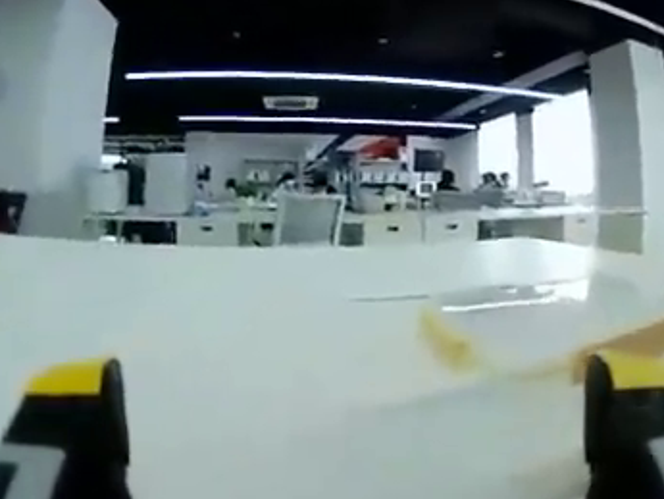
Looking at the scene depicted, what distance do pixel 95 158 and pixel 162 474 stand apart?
137.03 inches

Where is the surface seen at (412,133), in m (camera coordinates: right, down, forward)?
(1.141, -1.611, 5.465)

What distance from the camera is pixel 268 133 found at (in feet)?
17.480

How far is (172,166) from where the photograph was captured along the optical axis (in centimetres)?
239.7

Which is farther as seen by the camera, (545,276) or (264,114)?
(264,114)

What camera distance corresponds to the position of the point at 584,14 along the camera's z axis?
2947 millimetres

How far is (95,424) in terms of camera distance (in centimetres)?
7.3

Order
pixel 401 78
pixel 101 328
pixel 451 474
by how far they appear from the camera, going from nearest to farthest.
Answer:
pixel 451 474, pixel 101 328, pixel 401 78

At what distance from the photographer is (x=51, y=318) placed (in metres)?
0.413

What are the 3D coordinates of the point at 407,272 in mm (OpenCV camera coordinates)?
(150, 48, 810)

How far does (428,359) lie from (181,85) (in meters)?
5.435

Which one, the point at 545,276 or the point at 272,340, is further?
the point at 545,276

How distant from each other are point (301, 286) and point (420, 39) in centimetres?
407.0

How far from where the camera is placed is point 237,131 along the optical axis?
5.264 metres

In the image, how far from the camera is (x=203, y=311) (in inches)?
20.66

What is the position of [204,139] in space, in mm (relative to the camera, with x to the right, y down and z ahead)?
(-1749, -1443, 5191)

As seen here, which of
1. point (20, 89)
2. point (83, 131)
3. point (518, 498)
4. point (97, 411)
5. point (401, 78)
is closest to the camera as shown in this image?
point (97, 411)

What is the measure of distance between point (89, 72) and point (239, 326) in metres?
3.275

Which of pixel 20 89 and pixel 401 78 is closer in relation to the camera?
pixel 20 89

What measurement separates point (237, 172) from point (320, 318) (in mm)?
5069

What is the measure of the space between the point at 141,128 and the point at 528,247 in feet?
17.794

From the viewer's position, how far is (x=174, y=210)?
7.967ft

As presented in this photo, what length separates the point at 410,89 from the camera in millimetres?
5056
